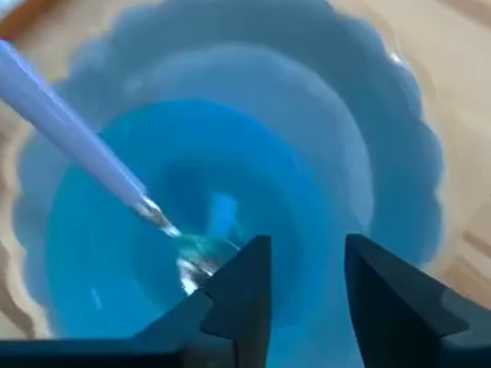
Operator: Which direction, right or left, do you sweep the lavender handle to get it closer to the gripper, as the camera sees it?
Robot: Right
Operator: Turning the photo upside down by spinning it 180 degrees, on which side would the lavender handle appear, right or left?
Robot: Right
